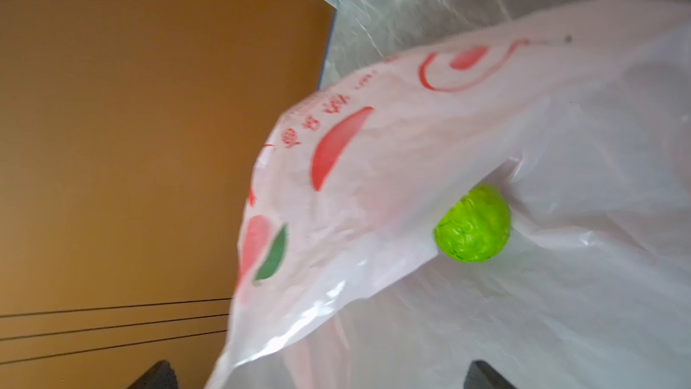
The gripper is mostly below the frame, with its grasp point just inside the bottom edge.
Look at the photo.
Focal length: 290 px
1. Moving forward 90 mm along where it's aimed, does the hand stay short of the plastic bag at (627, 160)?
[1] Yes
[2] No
[1]
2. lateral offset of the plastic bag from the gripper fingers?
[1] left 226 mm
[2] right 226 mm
[2]
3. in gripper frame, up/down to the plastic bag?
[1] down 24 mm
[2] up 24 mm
[2]
